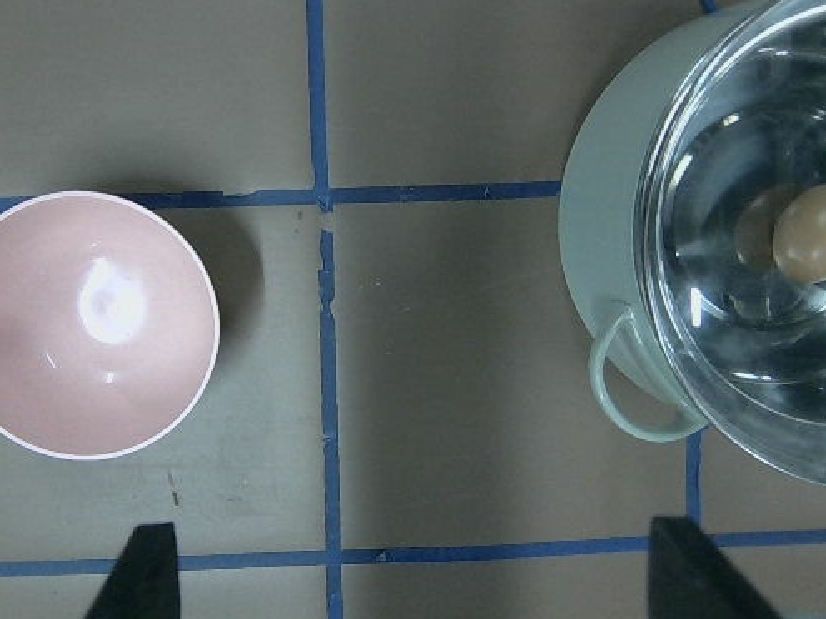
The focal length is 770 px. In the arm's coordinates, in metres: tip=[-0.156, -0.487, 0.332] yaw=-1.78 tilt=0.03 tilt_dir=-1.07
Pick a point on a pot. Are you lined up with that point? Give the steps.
Pot: at (718, 185)
Spot straight below the gripper: (356, 308)
Offset right in the picture ~ 0.214 m
Offset up in the picture ~ 0.076 m
Picture right, in the arm's axes = (cos(yaw), sin(yaw)) = (cos(-1.78), sin(-1.78)) = (-0.208, -0.978)
Picture up, in the arm's axes = (-sin(yaw), cos(yaw)) = (0.978, -0.208)
Move = offset right * picture right + offset up * picture up = 0.214 * (-0.208, -0.978) + 0.076 * (0.978, -0.208) = (0.030, -0.225) m
New position = tip + move = (-0.156, -0.487) + (0.030, -0.225) = (-0.126, -0.712) m
Distance to move = sqrt(0.030**2 + (-0.225)**2) = 0.227 m
Lined up (within 0.02 m)? 0.227 >= 0.02, so no
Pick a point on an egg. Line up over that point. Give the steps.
Egg: at (821, 232)
Spot straight below the gripper: (356, 308)
Offset right in the picture ~ 0.249 m
Offset up in the picture ~ 0.050 m
Picture right, in the arm's axes = (cos(yaw), sin(yaw)) = (cos(-1.78), sin(-1.78)) = (-0.208, -0.978)
Picture up, in the arm's axes = (-sin(yaw), cos(yaw)) = (0.978, -0.208)
Move = offset right * picture right + offset up * picture up = 0.249 * (-0.208, -0.978) + 0.050 * (0.978, -0.208) = (-0.003, -0.254) m
New position = tip + move = (-0.156, -0.487) + (-0.003, -0.254) = (-0.159, -0.741) m
Distance to move = sqrt((-0.003)**2 + (-0.254)**2) = 0.254 m
Lined up before moving (within 0.02 m)? 0.254 >= 0.02, so no
